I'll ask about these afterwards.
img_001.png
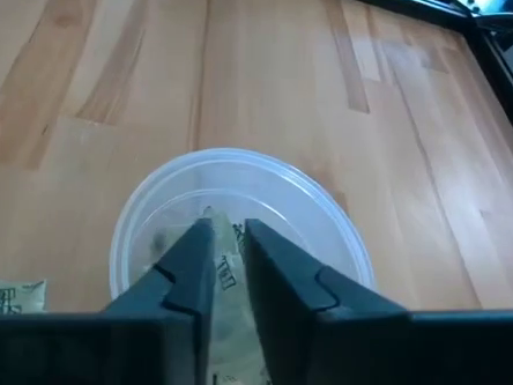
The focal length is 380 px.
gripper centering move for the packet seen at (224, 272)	0.2 cm left, 3.1 cm down
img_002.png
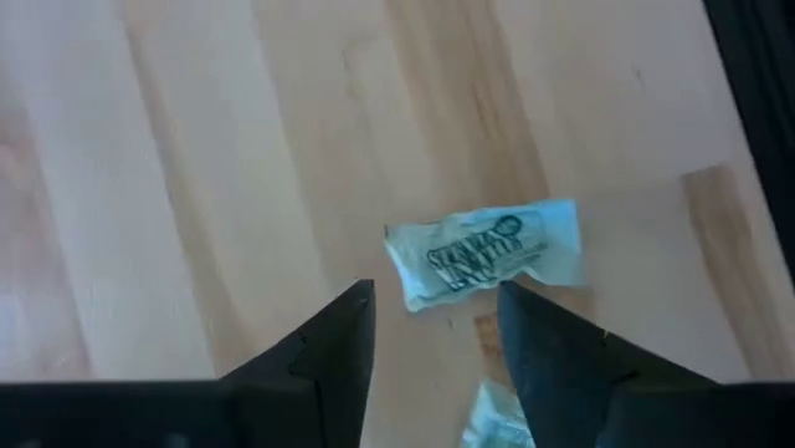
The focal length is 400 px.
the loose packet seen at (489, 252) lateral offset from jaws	1.7 cm right
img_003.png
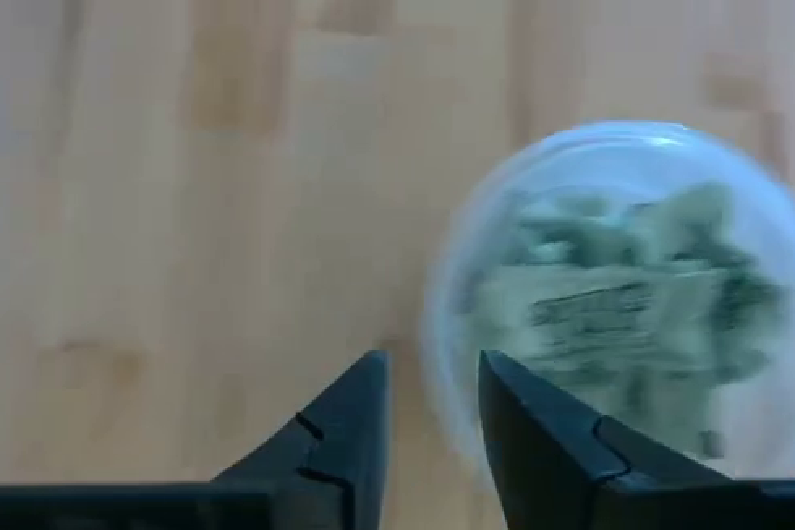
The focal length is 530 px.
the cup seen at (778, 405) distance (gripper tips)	9.4 cm
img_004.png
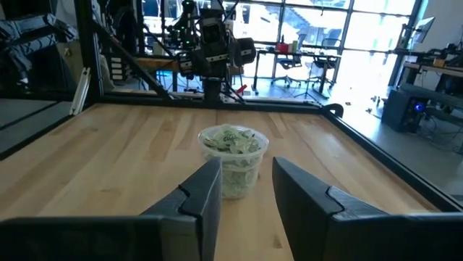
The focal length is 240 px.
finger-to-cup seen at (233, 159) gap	19.9 cm
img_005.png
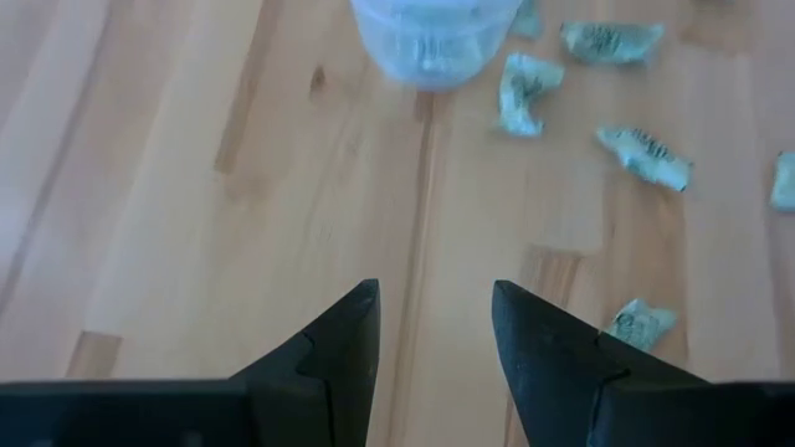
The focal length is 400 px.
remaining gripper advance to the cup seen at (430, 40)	10.7 cm
